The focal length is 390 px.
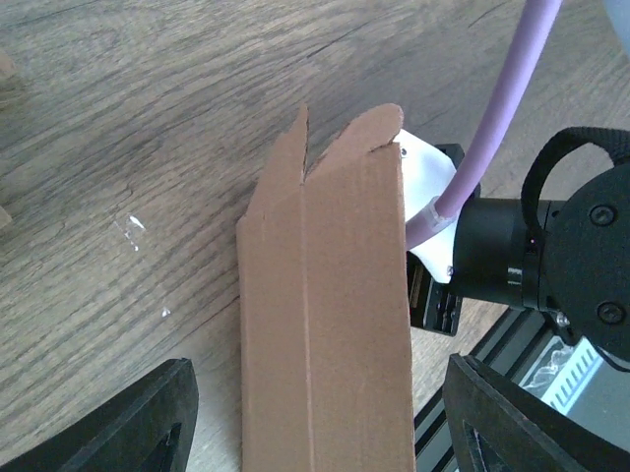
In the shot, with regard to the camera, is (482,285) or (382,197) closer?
(382,197)

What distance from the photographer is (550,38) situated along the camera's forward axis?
0.444 metres

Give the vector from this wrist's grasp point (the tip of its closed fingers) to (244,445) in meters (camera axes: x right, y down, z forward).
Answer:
(-0.050, 0.104, 0.161)

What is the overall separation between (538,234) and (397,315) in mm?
87

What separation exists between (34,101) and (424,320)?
0.885 feet

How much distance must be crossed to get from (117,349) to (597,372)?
1.566 feet

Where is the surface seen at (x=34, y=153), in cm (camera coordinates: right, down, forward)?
(-17.8, -5.4, 23.8)

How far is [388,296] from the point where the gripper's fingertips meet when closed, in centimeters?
4.4

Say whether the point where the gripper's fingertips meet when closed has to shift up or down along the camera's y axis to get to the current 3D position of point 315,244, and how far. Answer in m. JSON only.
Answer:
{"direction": "up", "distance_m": 0.033}

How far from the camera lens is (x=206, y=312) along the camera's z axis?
0.887 feet

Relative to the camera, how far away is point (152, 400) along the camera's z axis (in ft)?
0.234

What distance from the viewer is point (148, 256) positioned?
10.19 inches

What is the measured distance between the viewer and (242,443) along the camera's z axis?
25.9 centimetres

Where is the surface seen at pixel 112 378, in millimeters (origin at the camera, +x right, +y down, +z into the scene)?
(-132, 89, 244)

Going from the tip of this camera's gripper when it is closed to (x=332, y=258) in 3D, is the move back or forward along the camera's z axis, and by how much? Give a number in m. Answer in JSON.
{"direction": "forward", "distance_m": 0.056}

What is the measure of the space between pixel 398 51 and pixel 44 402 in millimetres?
384

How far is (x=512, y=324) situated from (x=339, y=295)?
0.304m

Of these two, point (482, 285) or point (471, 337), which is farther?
point (471, 337)

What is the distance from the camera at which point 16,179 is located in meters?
0.233

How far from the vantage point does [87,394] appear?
0.781 feet

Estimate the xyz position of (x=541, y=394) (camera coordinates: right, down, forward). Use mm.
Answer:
(225, 157, 385)

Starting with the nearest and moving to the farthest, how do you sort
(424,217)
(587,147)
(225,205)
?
(424,217)
(225,205)
(587,147)

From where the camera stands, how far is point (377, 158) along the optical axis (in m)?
0.132

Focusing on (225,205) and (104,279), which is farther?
(225,205)

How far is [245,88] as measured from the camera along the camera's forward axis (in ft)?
0.969

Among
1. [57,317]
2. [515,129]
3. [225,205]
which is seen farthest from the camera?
[515,129]

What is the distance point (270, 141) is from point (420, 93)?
160 millimetres
